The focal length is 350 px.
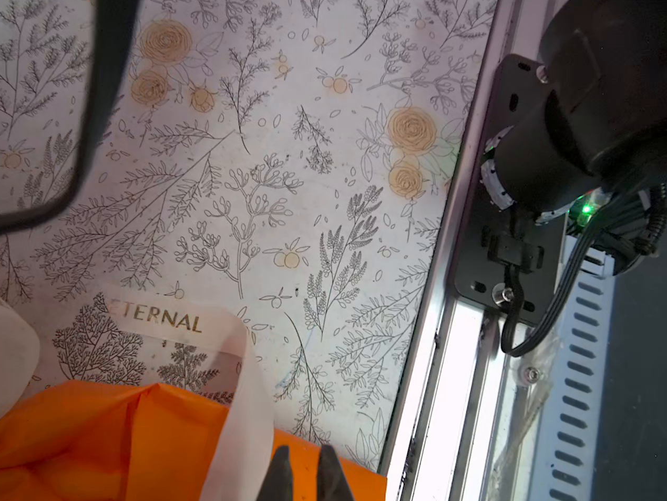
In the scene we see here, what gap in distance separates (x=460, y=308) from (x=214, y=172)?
0.197 m

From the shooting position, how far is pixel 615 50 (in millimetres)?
161

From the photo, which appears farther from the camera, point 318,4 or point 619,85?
point 318,4

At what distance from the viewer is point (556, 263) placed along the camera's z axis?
0.859 ft

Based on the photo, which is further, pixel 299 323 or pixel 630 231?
pixel 630 231

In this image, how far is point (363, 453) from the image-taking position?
21.8 cm

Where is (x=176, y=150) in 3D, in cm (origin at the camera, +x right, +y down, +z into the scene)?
(-11.5, -6.7, 24.9)

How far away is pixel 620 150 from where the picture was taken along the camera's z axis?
171mm

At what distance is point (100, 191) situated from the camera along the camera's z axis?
0.763 feet

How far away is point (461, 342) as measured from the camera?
246 millimetres

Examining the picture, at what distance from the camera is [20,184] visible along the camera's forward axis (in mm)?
225

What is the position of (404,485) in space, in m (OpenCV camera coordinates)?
(0.043, 0.136, 0.217)

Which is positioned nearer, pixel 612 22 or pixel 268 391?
pixel 612 22

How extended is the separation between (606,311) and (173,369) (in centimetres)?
30.1

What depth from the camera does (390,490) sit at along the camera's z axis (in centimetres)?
21.4

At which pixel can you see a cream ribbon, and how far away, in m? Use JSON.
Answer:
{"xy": [155, 316], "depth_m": 0.218}

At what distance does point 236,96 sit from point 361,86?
0.100 metres

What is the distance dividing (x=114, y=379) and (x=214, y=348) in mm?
62
